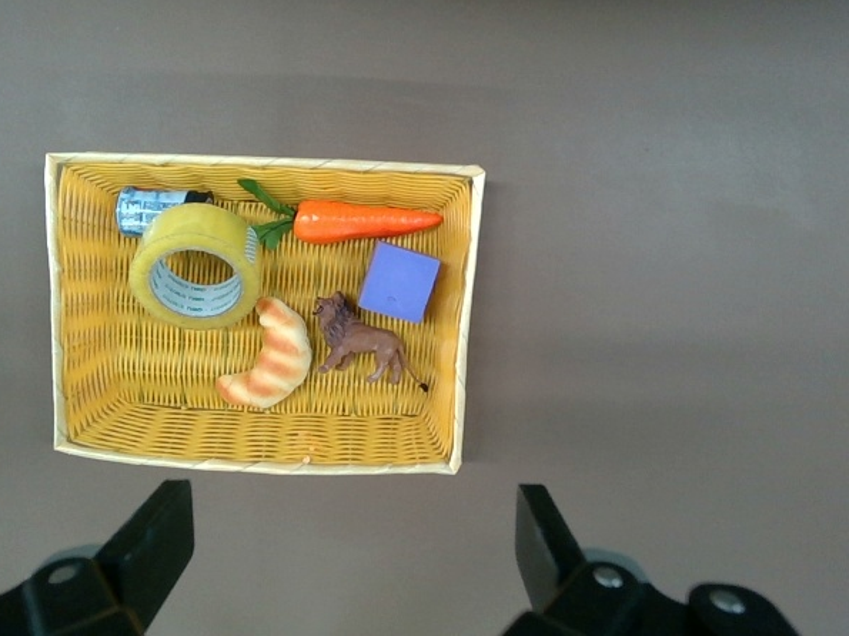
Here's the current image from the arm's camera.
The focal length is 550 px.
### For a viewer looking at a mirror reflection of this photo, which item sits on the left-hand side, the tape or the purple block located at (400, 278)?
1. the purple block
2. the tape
1.

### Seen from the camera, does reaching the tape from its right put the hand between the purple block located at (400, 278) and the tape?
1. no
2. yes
2.

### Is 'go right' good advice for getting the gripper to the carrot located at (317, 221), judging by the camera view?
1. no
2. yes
1.

